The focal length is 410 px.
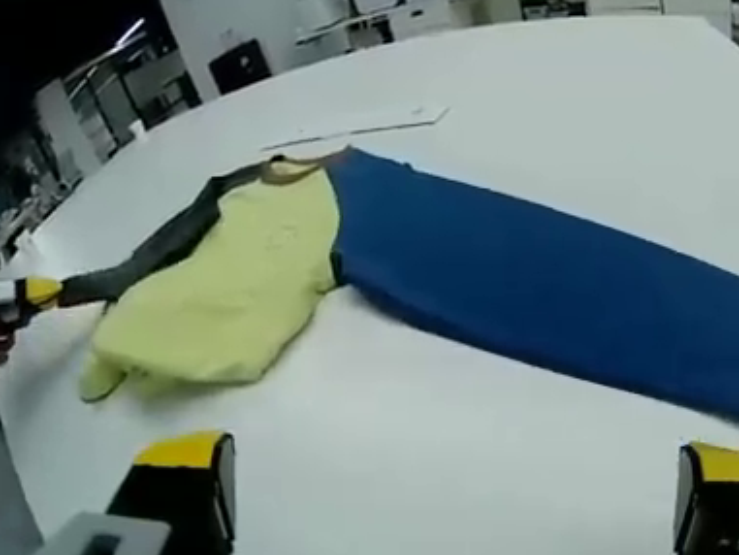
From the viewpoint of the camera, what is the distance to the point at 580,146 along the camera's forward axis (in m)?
0.314

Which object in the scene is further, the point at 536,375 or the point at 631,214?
the point at 631,214

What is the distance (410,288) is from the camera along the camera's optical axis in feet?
0.823

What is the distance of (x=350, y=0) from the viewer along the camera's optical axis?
219.3cm

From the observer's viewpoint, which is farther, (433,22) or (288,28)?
(288,28)

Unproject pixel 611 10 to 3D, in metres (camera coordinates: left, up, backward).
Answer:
(-1.163, 1.361, -1.475)

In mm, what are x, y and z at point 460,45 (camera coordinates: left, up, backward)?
(-174, 487, -747)

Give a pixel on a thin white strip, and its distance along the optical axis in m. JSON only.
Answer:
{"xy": [361, 119], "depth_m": 0.552}

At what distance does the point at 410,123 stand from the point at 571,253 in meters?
0.313

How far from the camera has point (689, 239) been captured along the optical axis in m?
0.197

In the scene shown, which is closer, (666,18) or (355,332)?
(355,332)

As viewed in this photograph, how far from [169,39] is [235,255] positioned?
3416mm

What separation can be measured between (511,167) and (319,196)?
0.603 ft

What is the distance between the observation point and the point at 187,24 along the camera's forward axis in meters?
2.574

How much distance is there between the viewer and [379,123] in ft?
1.683

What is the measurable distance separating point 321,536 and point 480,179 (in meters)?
0.288

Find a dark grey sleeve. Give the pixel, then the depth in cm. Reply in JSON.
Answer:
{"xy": [148, 264], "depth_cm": 41.5}

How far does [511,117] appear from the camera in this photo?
400mm

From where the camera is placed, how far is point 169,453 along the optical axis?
0.314 ft

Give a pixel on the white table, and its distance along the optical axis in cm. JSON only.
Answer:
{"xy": [584, 144], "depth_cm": 31.4}
